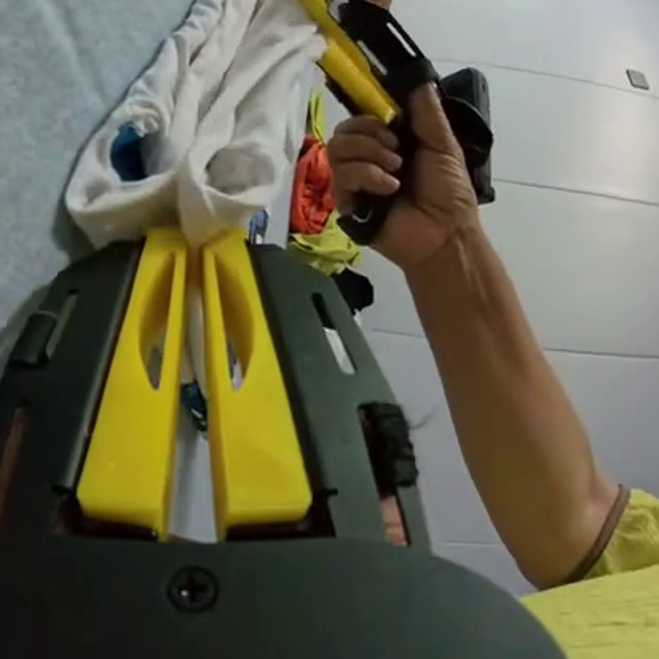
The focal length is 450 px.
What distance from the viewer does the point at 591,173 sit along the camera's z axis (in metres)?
1.861

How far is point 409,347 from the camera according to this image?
1765 mm

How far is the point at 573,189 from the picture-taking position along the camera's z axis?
6.100 ft

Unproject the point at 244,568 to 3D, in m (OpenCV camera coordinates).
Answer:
(-0.009, 0.031, 0.055)

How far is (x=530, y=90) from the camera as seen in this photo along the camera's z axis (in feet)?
6.204

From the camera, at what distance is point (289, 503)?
0.070 m

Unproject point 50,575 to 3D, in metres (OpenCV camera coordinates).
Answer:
(-0.032, 0.033, 0.046)

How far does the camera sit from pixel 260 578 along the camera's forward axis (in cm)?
5.5

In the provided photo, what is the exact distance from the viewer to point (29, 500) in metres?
0.057

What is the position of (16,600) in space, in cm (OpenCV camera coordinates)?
(-3.5, 3.7, 4.2)

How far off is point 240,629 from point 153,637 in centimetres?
1.0

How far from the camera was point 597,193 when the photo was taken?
73.11 inches

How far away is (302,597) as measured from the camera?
0.054 metres

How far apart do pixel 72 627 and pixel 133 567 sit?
0.011 meters
